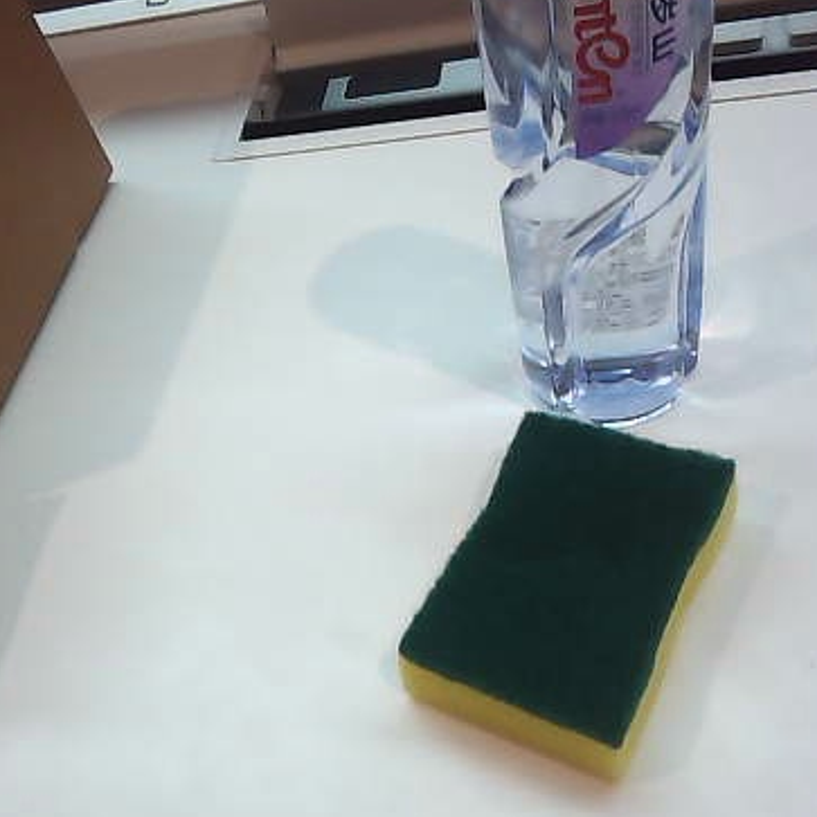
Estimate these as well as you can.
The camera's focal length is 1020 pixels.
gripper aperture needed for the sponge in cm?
6.7

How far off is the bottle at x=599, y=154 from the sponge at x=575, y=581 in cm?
12.4

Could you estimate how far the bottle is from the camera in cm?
28.2

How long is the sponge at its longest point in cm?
10.5

